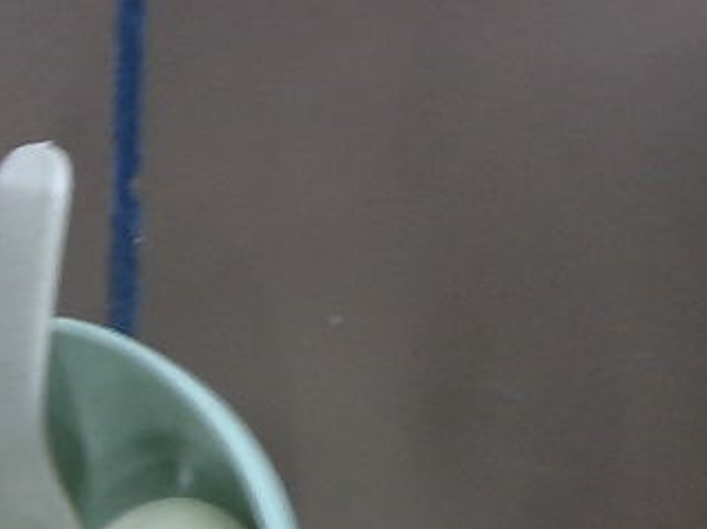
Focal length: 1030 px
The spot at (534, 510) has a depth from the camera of 257mm.
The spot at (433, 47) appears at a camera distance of 272mm.
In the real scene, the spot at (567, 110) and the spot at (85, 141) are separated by 137mm, point to point.
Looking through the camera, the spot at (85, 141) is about 298mm away.
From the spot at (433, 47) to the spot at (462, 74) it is 11mm.
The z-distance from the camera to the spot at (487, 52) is 268mm.
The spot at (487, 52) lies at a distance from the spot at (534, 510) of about 116mm.
